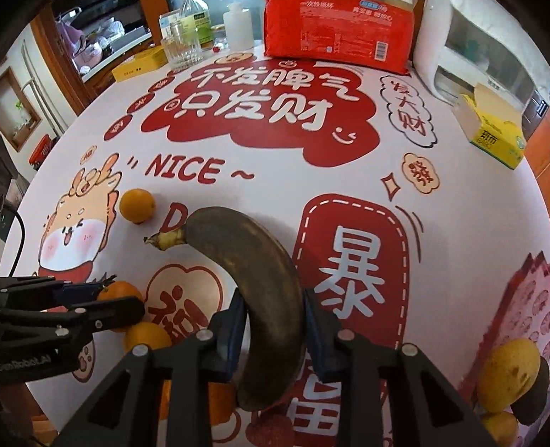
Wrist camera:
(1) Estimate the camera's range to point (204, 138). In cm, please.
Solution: 22.1 cm
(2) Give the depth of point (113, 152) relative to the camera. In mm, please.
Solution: 232 mm
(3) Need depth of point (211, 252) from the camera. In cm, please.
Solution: 11.7 cm
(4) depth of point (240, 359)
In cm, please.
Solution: 12.2 cm
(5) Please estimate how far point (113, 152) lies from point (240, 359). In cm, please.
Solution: 30.1 cm
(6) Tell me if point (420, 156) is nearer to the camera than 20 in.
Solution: yep
